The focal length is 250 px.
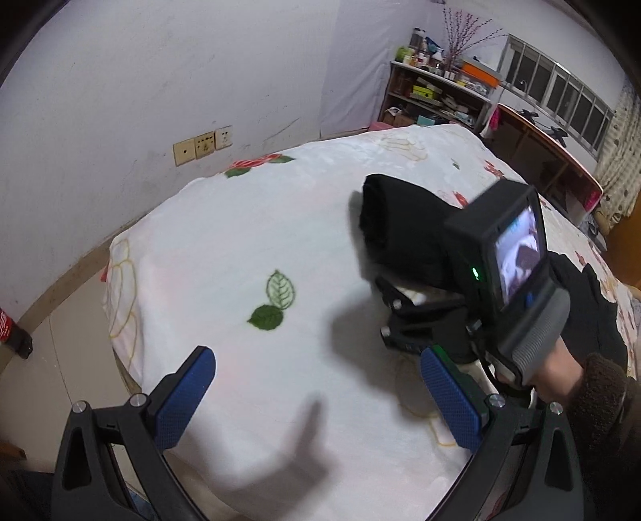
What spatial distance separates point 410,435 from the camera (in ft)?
0.539

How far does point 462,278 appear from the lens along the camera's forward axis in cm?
13.3

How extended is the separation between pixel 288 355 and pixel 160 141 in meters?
0.875

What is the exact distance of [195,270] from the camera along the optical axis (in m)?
0.190

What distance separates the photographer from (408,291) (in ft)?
0.791

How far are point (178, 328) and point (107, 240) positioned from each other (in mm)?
880

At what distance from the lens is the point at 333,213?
269 mm

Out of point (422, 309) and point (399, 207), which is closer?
point (422, 309)

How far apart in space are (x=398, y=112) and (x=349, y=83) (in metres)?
0.565

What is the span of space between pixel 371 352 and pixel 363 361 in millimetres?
11

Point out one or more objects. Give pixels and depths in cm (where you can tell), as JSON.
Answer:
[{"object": "wooden desk", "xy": [541, 160]}, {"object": "cola bottle", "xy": [12, 333]}, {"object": "cluttered shelf", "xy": [437, 92], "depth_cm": 121.1}]

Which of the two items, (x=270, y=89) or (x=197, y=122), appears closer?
(x=197, y=122)

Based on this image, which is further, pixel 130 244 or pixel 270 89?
pixel 270 89

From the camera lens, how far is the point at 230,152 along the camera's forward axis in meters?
0.902

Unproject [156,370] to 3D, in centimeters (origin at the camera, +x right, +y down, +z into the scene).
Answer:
(-11.2, 6.6, 13.6)

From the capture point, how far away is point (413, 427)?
0.170 m

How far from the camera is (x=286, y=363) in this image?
171 millimetres

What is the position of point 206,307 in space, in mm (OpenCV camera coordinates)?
(-85, 25, 176)
